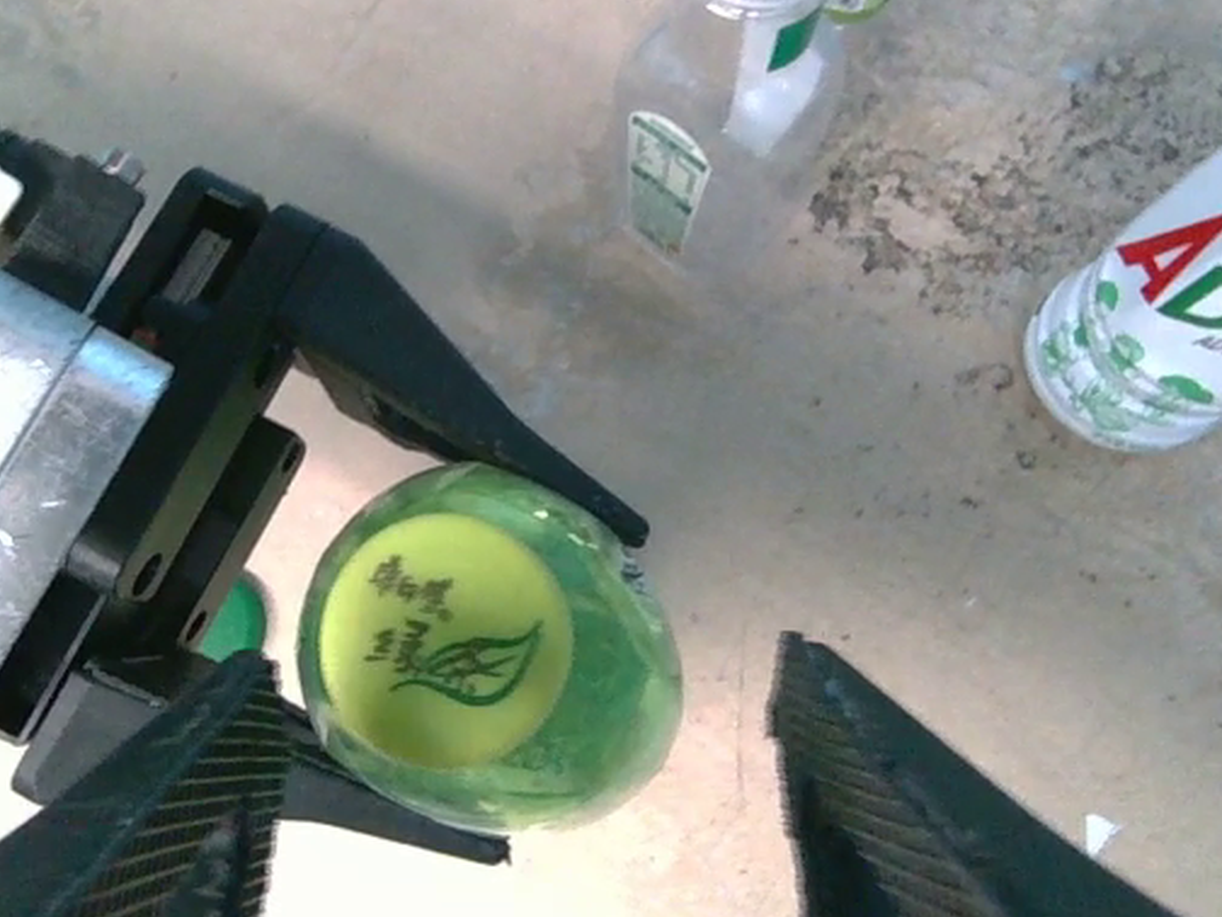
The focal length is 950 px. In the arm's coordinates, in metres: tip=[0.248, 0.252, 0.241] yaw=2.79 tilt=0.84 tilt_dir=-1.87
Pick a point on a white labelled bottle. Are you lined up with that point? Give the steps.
White labelled bottle: at (1169, 319)
Spot straight below the gripper: (539, 700)
Gap right in the picture ≈ 0.168 m
Gap up in the picture ≈ 0.101 m
Picture right, in the arm's axes = (cos(yaw), sin(yaw)) = (cos(2.79), sin(2.79)) = (-0.939, 0.344)
Picture up, in the arm's axes = (-sin(yaw), cos(yaw)) = (-0.344, -0.939)
Move = gap right × picture right + gap up × picture up = 0.168 × (-0.939, 0.344) + 0.101 × (-0.344, -0.939) = (-0.192, -0.037) m
New position = tip + move = (0.248, 0.252) + (-0.192, -0.037) = (0.056, 0.215) m
Length of the move = √((-0.192)² + (-0.037)²) = 0.196 m
Lined up (within 0.02 m)? 0.196 ≥ 0.02, so no
